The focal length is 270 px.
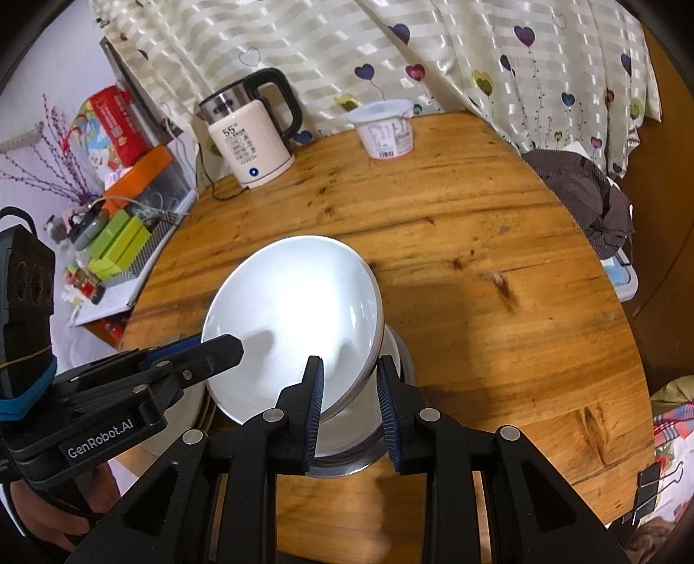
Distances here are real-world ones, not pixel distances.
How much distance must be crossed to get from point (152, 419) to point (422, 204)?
0.341m

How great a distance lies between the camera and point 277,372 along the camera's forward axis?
169 mm

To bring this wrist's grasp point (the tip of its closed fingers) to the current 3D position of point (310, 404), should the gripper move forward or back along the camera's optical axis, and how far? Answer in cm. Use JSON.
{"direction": "back", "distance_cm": 4.3}

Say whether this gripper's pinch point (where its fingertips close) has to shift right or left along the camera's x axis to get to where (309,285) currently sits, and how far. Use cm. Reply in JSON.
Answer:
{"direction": "left", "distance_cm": 2.6}

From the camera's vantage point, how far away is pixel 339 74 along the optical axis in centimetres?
49.0

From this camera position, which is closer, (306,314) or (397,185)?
(306,314)

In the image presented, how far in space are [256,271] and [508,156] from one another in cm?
41.7

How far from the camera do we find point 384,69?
470 mm

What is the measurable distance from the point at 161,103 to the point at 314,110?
41.2cm

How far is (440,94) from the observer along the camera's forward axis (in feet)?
1.655

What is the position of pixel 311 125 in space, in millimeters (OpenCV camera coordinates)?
(-88, -425, 569)

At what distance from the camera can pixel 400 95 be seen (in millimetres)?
526

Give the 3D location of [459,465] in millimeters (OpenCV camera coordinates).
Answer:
(30, 45, 55)

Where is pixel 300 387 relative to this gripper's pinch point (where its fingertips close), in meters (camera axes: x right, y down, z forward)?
(-0.018, -0.002, -0.034)

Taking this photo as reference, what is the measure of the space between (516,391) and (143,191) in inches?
36.67

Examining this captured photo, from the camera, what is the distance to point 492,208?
0.916 ft

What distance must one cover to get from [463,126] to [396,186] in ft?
0.875

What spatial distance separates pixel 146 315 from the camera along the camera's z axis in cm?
40.2

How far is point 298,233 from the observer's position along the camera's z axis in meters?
0.367

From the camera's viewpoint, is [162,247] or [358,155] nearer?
[358,155]

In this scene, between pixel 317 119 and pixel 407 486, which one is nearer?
pixel 407 486

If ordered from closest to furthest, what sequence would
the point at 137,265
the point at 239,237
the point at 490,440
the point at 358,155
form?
1. the point at 490,440
2. the point at 239,237
3. the point at 358,155
4. the point at 137,265

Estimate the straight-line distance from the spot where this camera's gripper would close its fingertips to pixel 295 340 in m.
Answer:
0.060

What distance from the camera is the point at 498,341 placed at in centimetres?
19.3

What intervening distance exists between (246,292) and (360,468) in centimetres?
13.6

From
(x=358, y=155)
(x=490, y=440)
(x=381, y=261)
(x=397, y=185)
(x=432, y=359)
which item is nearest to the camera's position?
(x=490, y=440)

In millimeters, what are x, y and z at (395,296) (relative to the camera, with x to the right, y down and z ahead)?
(47, 2, 253)
